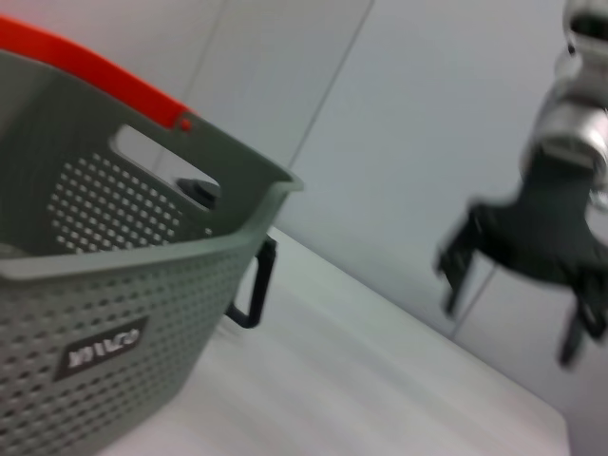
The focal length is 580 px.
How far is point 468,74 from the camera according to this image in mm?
921

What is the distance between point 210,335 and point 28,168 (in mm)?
223

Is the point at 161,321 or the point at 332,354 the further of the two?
the point at 332,354

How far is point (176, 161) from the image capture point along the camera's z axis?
733 mm

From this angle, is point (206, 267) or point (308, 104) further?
point (308, 104)

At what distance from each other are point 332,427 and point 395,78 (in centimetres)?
63.3

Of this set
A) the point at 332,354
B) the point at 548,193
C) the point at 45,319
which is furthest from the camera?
the point at 332,354

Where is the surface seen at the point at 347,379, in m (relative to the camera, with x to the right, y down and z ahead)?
(0.053, 0.160, 0.627)

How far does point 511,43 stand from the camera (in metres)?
0.893

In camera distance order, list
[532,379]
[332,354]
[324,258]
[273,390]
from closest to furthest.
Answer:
[273,390] → [332,354] → [532,379] → [324,258]

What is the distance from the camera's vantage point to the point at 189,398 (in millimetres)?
458

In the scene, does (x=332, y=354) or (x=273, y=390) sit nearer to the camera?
(x=273, y=390)

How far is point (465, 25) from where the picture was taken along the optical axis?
0.918 meters

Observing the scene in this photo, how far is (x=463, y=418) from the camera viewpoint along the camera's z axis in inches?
26.96

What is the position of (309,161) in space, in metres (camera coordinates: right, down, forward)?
(0.021, -0.127, 1.037)

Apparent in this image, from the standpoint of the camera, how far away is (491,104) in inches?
35.82

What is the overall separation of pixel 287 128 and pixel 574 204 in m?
0.583

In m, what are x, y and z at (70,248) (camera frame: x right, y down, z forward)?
(-0.198, 0.014, 0.509)

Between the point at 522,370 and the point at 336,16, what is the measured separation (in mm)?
624

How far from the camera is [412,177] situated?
96.5cm

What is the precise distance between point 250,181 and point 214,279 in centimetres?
11.2

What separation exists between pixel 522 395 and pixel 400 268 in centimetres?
26.7

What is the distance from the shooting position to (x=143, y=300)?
290 mm
